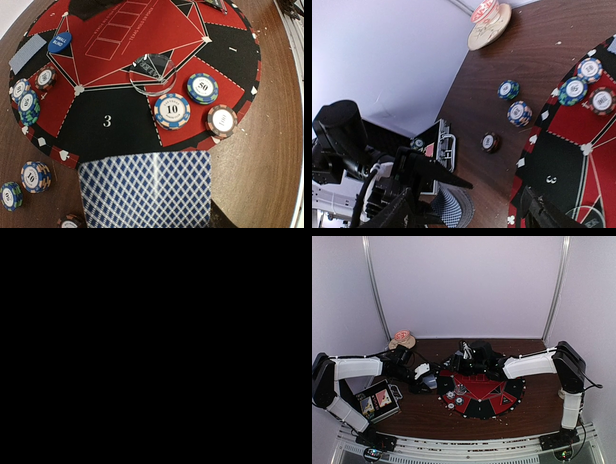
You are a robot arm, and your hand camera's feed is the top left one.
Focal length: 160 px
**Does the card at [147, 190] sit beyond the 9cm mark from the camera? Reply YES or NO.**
NO

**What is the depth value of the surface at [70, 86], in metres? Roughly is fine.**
0.20m

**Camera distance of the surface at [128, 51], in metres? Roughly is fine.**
0.22m

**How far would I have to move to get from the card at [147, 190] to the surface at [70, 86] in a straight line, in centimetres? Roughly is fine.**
20cm

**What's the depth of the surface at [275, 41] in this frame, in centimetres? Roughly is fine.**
24cm

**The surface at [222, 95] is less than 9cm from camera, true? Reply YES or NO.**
NO

